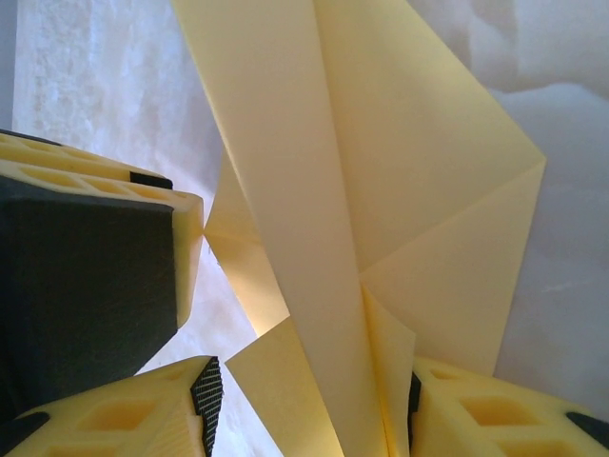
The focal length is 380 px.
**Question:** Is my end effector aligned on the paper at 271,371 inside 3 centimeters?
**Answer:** Yep

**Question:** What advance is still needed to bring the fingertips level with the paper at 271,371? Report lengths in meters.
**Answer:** Roughly 0.007 meters.

